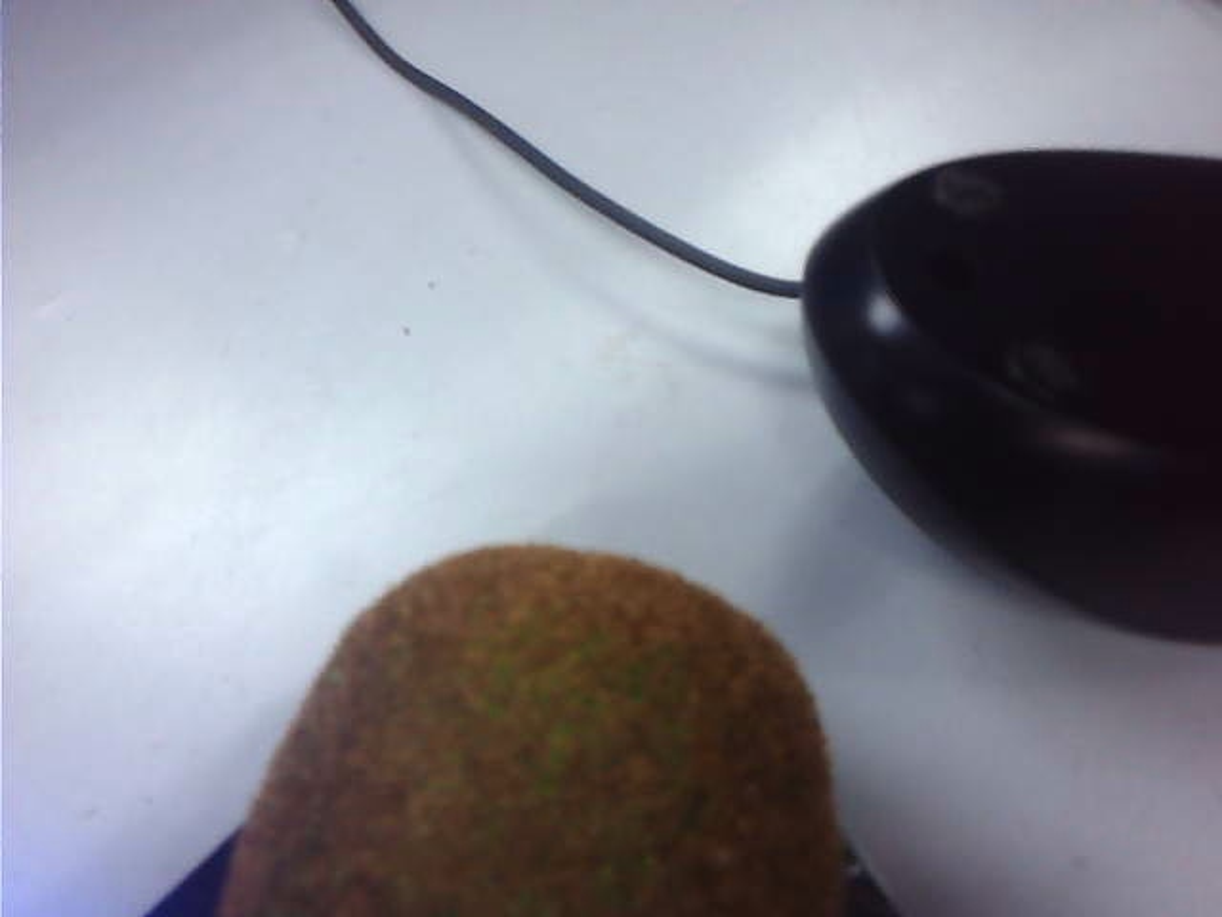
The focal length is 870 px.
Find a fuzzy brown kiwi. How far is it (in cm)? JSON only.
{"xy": [548, 730], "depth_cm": 6.5}
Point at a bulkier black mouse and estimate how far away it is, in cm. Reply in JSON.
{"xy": [1016, 306], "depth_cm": 8.8}
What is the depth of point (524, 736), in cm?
6.4
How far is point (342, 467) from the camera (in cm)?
13.9
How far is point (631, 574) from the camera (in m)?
0.080
